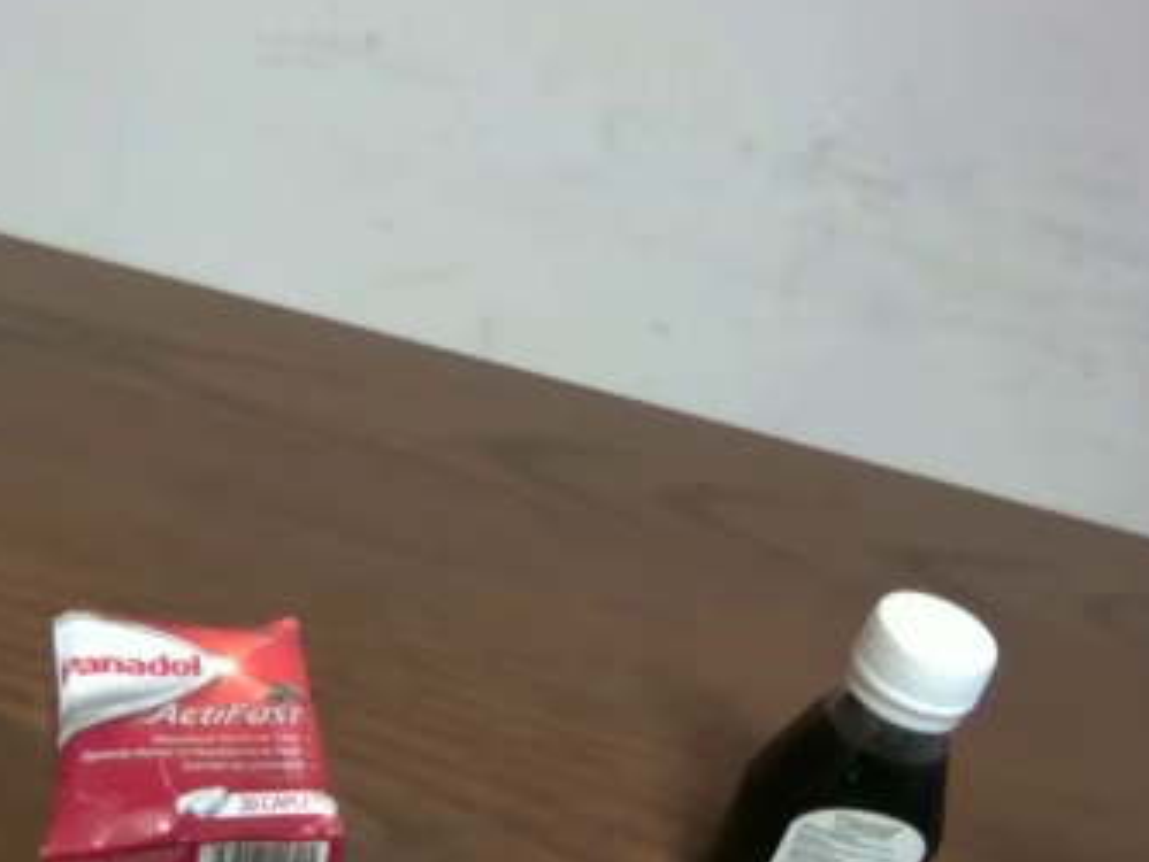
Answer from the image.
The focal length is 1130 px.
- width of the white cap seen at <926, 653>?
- 0.03 m
